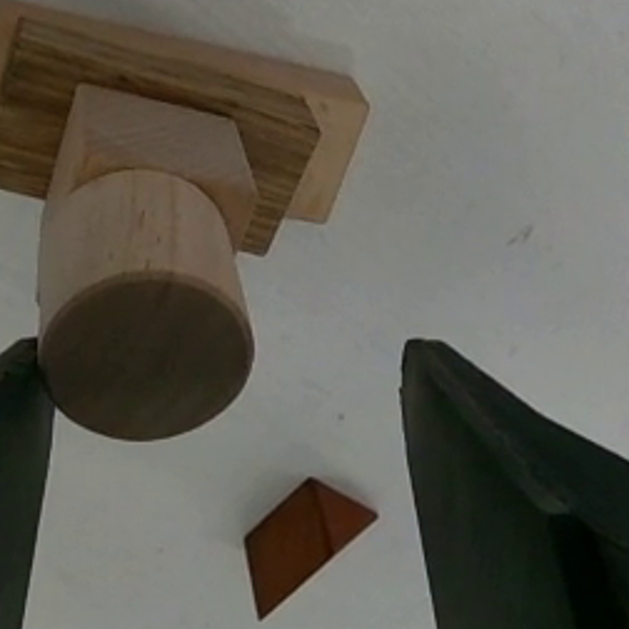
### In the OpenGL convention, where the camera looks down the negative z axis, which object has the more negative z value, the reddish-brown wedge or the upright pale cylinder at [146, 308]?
the reddish-brown wedge

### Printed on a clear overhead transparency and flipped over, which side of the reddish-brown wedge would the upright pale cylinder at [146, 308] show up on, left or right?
right

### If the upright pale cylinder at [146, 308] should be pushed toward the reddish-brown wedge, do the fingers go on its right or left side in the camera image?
left

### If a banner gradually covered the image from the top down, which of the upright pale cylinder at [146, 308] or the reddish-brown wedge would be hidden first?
the upright pale cylinder

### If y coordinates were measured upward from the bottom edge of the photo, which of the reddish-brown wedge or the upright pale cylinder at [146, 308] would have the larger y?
the upright pale cylinder

